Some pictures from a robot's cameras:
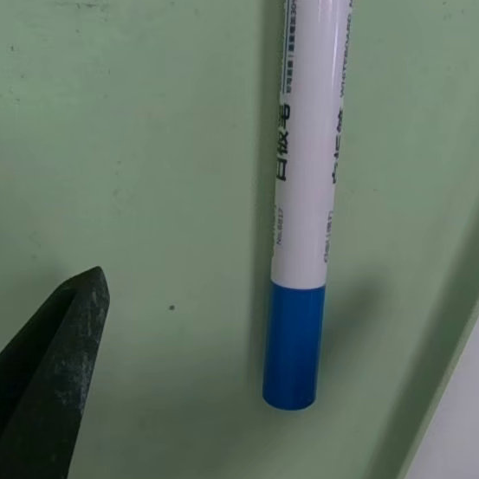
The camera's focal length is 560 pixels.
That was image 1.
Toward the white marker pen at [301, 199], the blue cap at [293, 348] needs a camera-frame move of 0.0 in to the right, 1.5 in up and 0.6 in back.
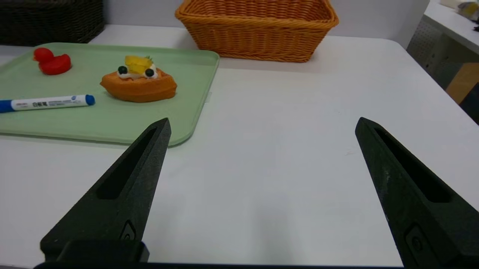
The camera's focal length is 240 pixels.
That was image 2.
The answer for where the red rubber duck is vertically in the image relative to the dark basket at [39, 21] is down.
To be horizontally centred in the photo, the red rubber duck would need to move right.
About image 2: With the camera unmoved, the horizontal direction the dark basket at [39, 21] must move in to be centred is right.
